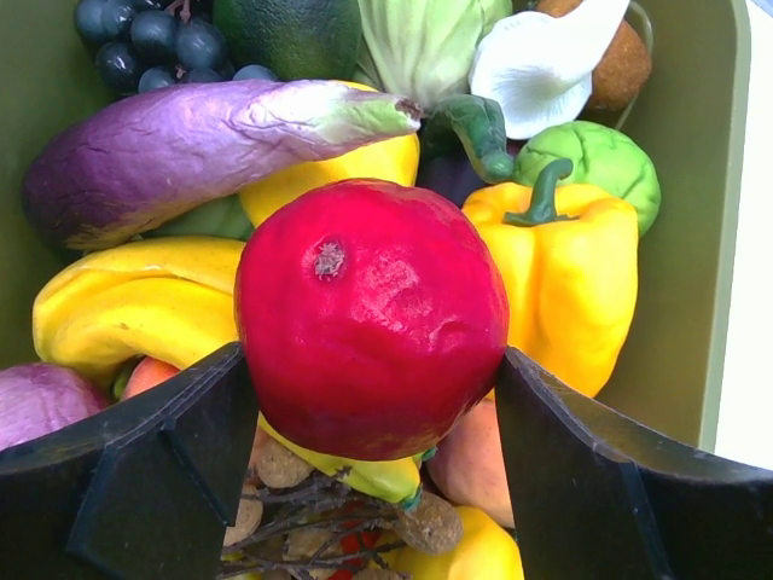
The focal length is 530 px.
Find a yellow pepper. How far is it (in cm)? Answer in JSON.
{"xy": [565, 260], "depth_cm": 16.3}
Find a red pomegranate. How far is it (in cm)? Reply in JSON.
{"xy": [370, 295], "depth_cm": 10.9}
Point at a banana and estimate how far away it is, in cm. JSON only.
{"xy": [139, 301], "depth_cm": 18.0}
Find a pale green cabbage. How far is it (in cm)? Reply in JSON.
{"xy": [419, 33], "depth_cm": 23.1}
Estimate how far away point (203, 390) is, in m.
0.105
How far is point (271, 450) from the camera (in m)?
0.176
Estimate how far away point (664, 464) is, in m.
0.067
